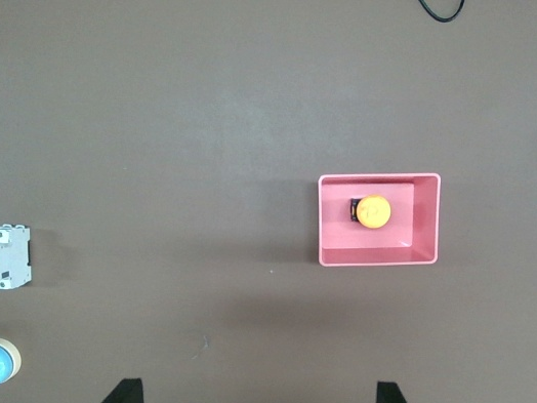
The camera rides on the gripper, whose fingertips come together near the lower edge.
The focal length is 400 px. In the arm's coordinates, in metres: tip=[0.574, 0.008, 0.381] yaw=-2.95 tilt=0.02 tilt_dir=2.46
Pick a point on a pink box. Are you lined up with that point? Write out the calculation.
Pink box: at (406, 241)
Going straight down, the gripper lands at: (275, 254)
Gap right in the picture ≈ 0.180 m
Gap up in the picture ≈ 0.016 m
Picture right, in the arm's axes = (cos(yaw), sin(yaw)) = (cos(-2.95), sin(-2.95)) = (-0.982, -0.190)
Picture up, in the arm's axes = (-sin(yaw), cos(yaw)) = (0.190, -0.982)
Move = gap right × picture right + gap up × picture up = 0.180 × (-0.982, -0.190) + 0.016 × (0.190, -0.982) = (-0.174, -0.050) m
Goal = tip + move = (0.574, 0.008) + (-0.174, -0.050) = (0.400, -0.042) m
Length of the move = √((-0.174)² + (-0.050)²) = 0.181 m
Lined up (within 0.02 m)? 0.181 ≥ 0.02, so no
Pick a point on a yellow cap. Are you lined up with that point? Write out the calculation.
Yellow cap: at (374, 210)
Going straight down, the gripper lands at: (275, 254)
Gap right in the picture ≈ 0.116 m
Gap up in the picture ≈ 0.062 m
Picture right, in the arm's axes = (cos(yaw), sin(yaw)) = (cos(-2.95), sin(-2.95)) = (-0.982, -0.190)
Picture up, in the arm's axes = (-sin(yaw), cos(yaw)) = (0.190, -0.982)
Move = gap right × picture right + gap up × picture up = 0.116 × (-0.982, -0.190) + 0.062 × (0.190, -0.982) = (-0.102, -0.083) m
Goal = tip + move = (0.574, 0.008) + (-0.102, -0.083) = (0.472, -0.075) m
Length of the move = √((-0.102)² + (-0.083)²) = 0.132 m
Lined up (within 0.02 m)? 0.132 ≥ 0.02, so no
